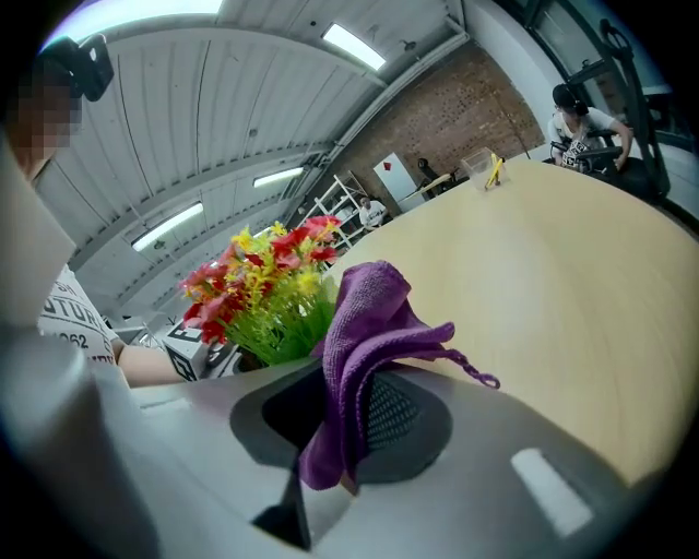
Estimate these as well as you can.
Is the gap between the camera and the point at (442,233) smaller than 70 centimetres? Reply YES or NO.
YES
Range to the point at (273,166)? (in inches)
116.2 inches
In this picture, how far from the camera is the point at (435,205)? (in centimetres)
63.1 centimetres
